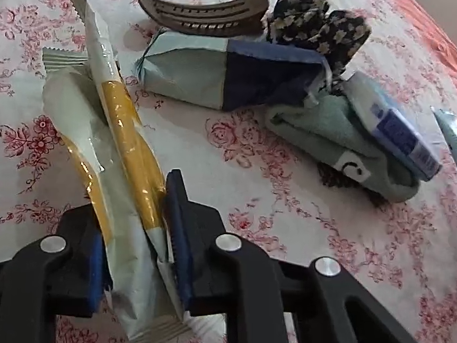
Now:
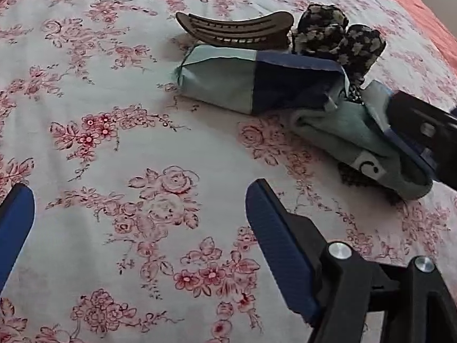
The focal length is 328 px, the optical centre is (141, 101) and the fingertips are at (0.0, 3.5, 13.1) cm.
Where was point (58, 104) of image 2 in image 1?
[8, 105]
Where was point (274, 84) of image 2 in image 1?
[247, 77]
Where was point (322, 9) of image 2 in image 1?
out of view
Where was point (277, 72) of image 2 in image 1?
[251, 64]
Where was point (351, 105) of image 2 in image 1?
[332, 100]
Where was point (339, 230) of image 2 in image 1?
[321, 238]
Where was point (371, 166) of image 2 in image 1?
[355, 167]
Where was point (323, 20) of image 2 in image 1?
[301, 4]
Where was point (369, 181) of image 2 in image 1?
[352, 183]
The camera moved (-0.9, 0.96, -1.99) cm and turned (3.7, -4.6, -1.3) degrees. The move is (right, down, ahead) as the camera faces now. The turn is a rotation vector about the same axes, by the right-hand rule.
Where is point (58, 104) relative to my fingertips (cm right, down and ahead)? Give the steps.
Match in image 1: (8, 105)
Lens distortion: too large to triangulate
Depth by eye ≈ 19.5 cm
Right of the camera ≈ -5.1 cm
Down from the camera ≈ 0.2 cm
Offset = (right, down, depth) − fingertips = (-5.1, 0.2, 19.5) − (0.0, 3.5, 13.1) = (-5.1, -3.3, 6.4) cm
Is that point where the fingertips would close? no
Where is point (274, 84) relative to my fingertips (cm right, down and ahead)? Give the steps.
Match in image 1: (247, 77)
Lens distortion: small
Without the rotation = (247, 77) rotated by (-3.7, 4.6, 1.3) degrees = (277, 101)
Disparity in y = 101 − 84 = 17 px
Pixels from centre = 101 − 101 = 0 px
Depth = (focal length × move down − pixels from centre × move ahead) / disparity = (328 × 0.96 − 0 × (-1.99)) / 17 = (314.88 − 0) / 17 = 314.88 / 17 = 18.5 cm
Right of the camera ≈ 8.0 cm
Down from the camera ≈ -1.0 cm
Offset = (right, down, depth) − fingertips = (8.0, -1.0, 18.5) − (0.0, 3.5, 13.1) = (8.0, -4.5, 5.4) cm
Is that point where the fingertips would close? no
